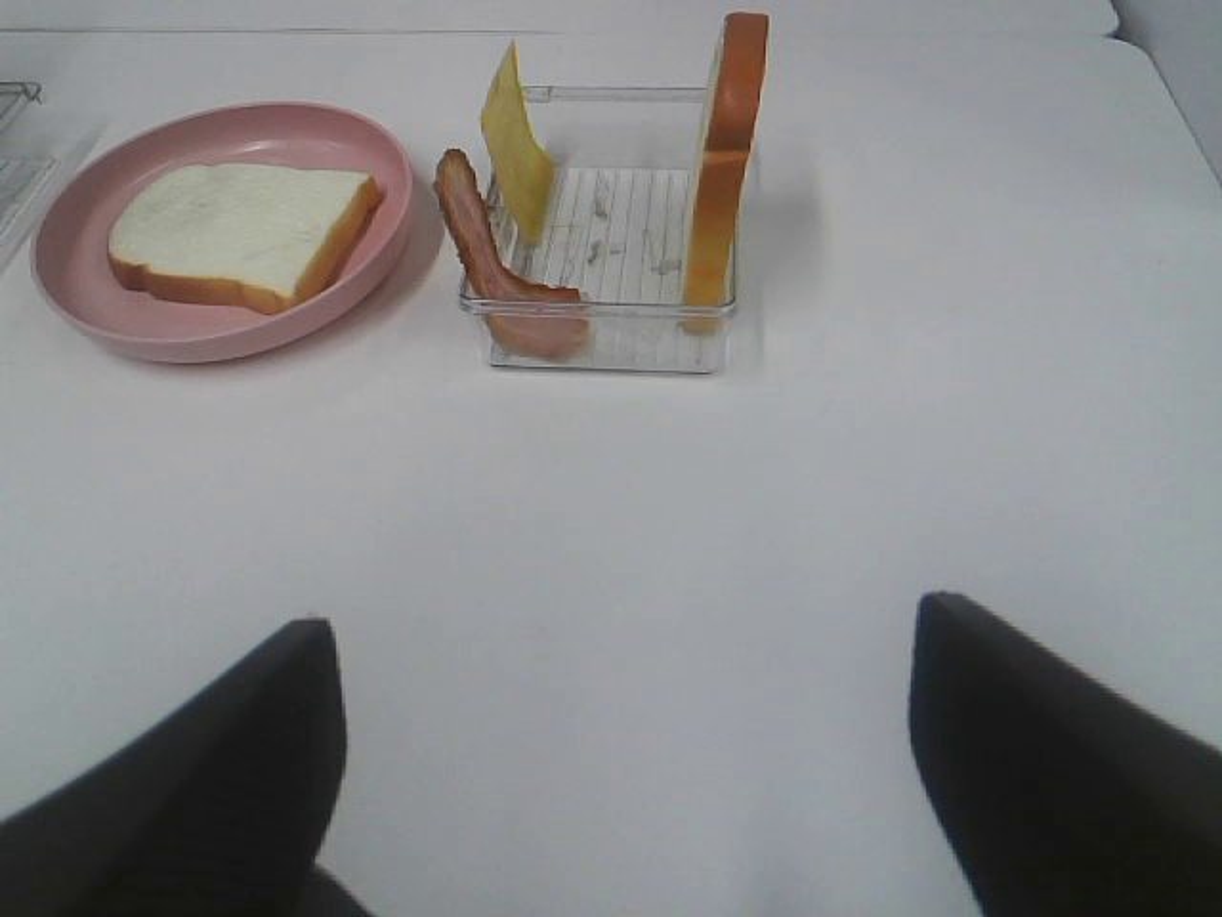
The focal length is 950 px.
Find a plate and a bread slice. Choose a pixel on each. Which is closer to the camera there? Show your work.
Plate: at (302, 134), depth ~ 60.0 cm
Bread slice: at (231, 234), depth ~ 52.0 cm
Depths: 52.0 < 60.0
Closer to the camera: bread slice
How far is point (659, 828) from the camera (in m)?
0.336
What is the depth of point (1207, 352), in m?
0.473
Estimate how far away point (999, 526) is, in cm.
41.1
